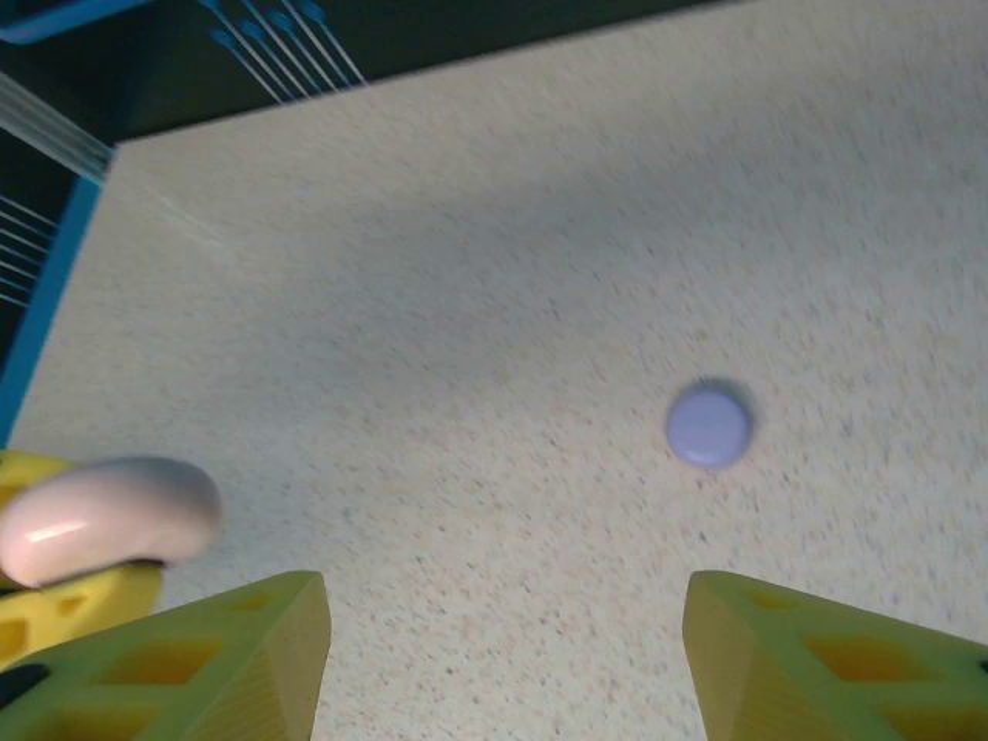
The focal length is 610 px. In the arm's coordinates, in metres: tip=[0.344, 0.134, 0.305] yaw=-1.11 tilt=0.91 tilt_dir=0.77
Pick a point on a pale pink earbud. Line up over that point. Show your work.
Pale pink earbud: at (98, 516)
Where the gripper would land: (691, 617)
Offset right in the image ~ -0.106 m
Offset up in the image ~ 0.021 m
Image right, in the arm's axes = (cos(yaw), sin(yaw)) = (cos(-1.11), sin(-1.11)) = (0.445, -0.896)
Image up, in the arm's axes = (-sin(yaw), cos(yaw)) = (0.896, 0.445)
Move = offset right * image right + offset up * image up = -0.106 * (0.445, -0.896) + 0.021 * (0.896, 0.445) = (-0.028, 0.104) m
New position = tip + move = (0.344, 0.134) + (-0.028, 0.104) = (0.316, 0.238) m
Distance to move = sqrt((-0.028)**2 + 0.104**2) = 0.108 m
Lined up before moving (within 0.02 m)? 0.108 >= 0.02, so no
